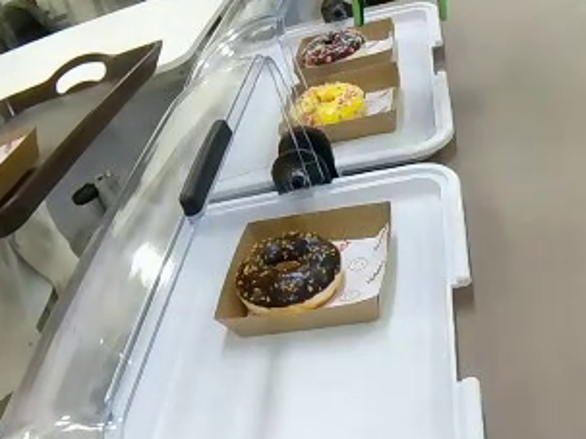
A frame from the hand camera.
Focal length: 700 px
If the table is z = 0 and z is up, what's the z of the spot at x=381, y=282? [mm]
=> 24
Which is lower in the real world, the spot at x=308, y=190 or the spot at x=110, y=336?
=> spot at x=308, y=190
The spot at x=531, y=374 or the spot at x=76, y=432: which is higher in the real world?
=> spot at x=76, y=432
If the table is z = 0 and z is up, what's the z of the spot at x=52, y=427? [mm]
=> 168
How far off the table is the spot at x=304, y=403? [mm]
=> 0
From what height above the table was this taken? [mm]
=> 386
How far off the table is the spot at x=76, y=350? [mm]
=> 174
